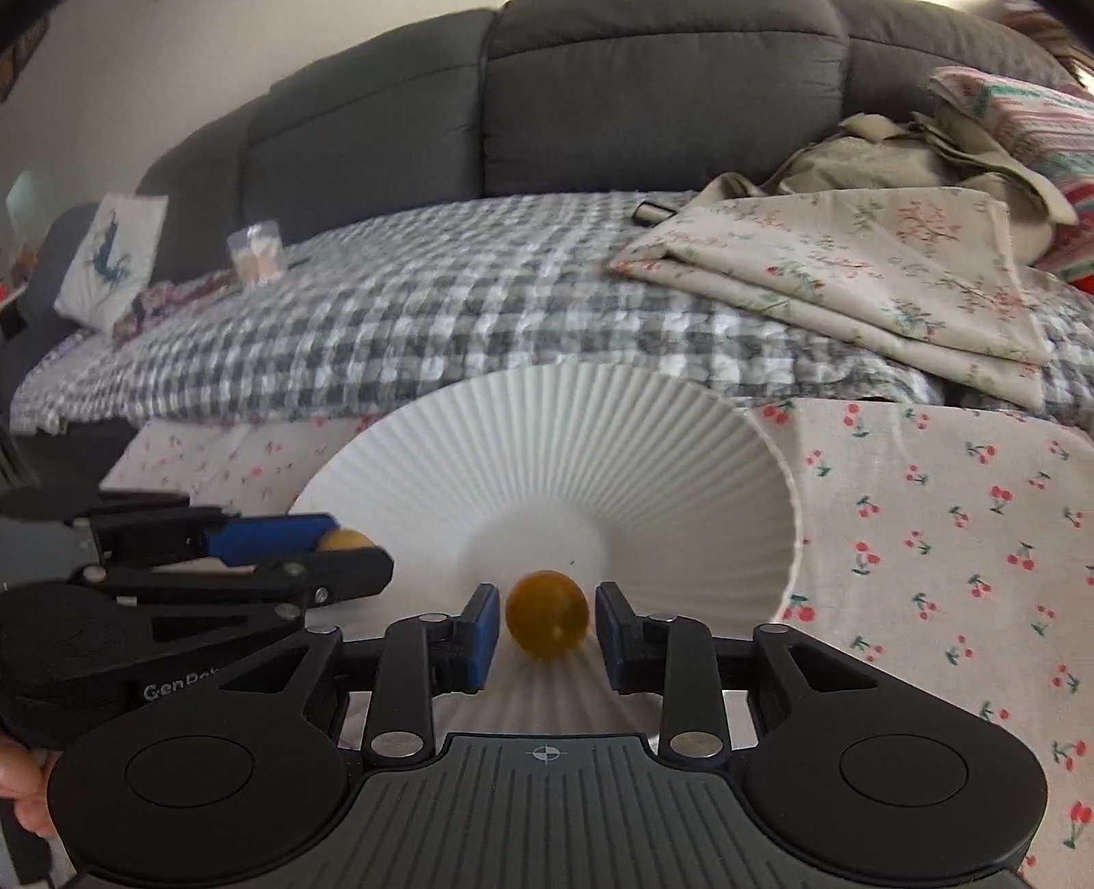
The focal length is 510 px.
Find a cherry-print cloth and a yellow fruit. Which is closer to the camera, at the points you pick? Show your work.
Cherry-print cloth: pixel (948, 563), depth ≈ 16.9 cm
Yellow fruit: pixel (545, 606), depth ≈ 13.8 cm
Comparison: 13.8 < 16.9
Closer: yellow fruit
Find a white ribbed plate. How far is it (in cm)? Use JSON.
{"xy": [594, 473], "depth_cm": 24.4}
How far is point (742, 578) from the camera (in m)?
0.161
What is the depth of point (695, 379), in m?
0.275
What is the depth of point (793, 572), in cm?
14.6
